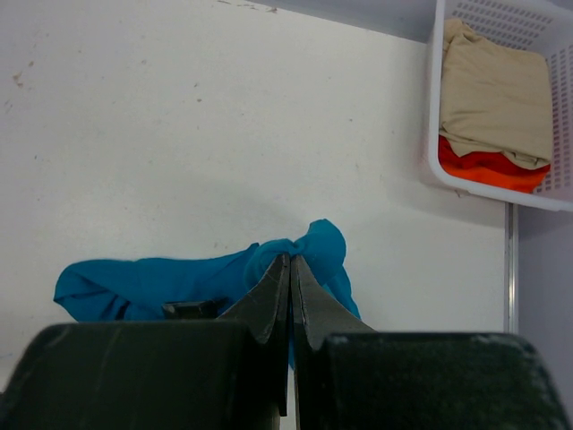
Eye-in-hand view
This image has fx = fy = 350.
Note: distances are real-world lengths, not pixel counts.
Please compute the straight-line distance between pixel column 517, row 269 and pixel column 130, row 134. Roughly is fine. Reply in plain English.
The estimated distance from pixel column 130, row 134 to pixel column 517, row 269 is 661 mm.
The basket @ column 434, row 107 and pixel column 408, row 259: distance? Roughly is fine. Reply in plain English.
Measured in 3D, the distance from the basket @ column 434, row 107 to pixel column 408, row 259 is 226 mm.
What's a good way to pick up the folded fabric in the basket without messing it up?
Lift it from underneath, keeping it flat
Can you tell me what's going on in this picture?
A black gripper is over a crumpled teal cloth item on a white surface, with a pale basket holding folded beige and orange-red fabric in the upper right corner.
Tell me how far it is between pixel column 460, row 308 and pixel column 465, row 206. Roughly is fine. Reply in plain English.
As the crow flies, pixel column 460, row 308 to pixel column 465, row 206 is 166 mm.
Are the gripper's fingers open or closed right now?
Closed, or nearly so
